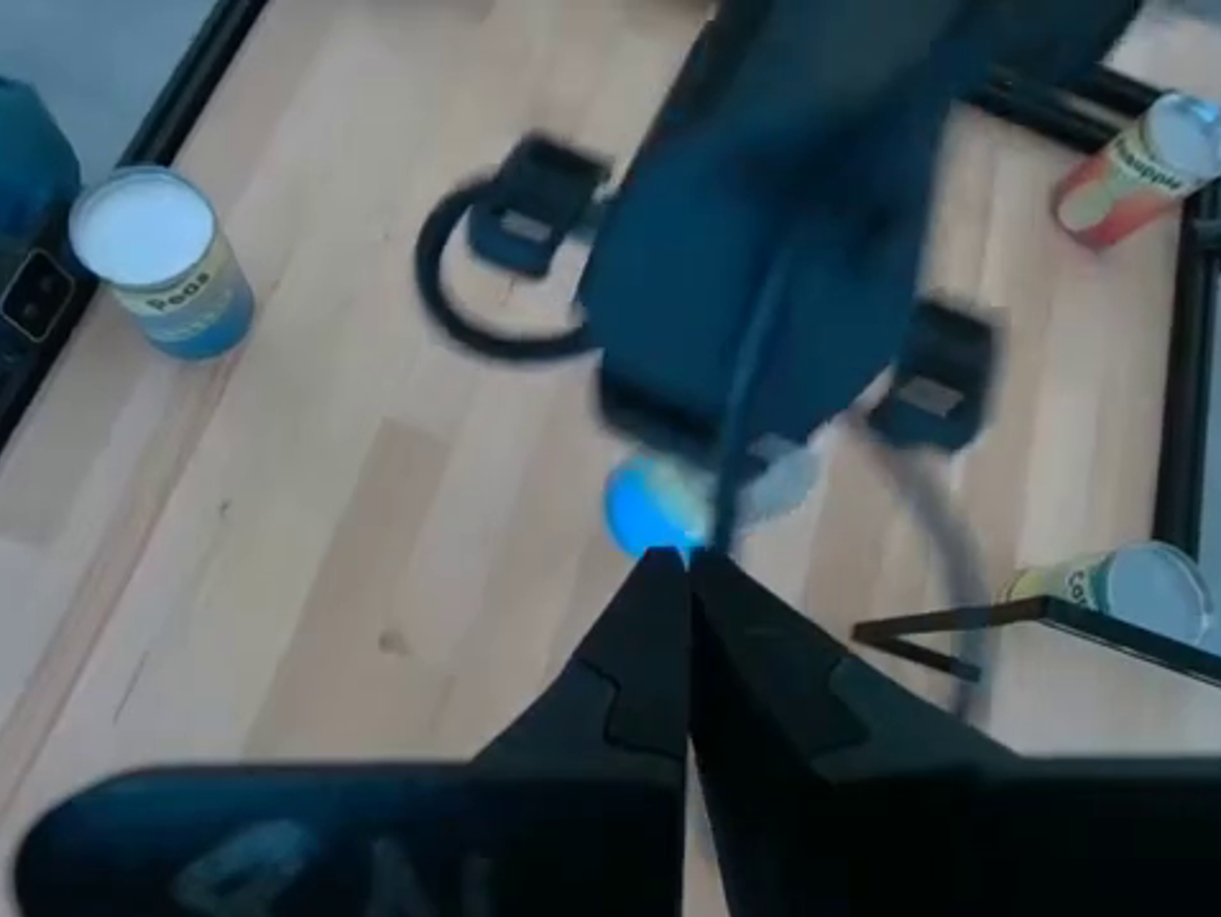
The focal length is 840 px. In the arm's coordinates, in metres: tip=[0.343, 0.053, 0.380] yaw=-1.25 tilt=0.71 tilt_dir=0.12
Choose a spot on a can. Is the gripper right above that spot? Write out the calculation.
Can: at (146, 233)
Going straight down, the gripper lands at: (507, 712)
Error right in the image ≈ -0.200 m
Error up in the image ≈ 0.227 m
Image right, in the arm's axes = (cos(yaw), sin(yaw)) = (cos(-1.25), sin(-1.25)) = (0.315, -0.949)
Image up, in the arm's axes = (-sin(yaw), cos(yaw)) = (0.949, 0.315)
Move = error right × image right + error up × image up = -0.200 × (0.315, -0.949) + 0.227 × (0.949, 0.315) = (0.152, 0.261) m
Target = tip + move = (0.343, 0.053) + (0.152, 0.261) = (0.495, 0.314) m
Length of the move = √(0.152² + 0.261²) = 0.302 m
Lined up (within 0.02 m)? 0.302 ≥ 0.02, so no
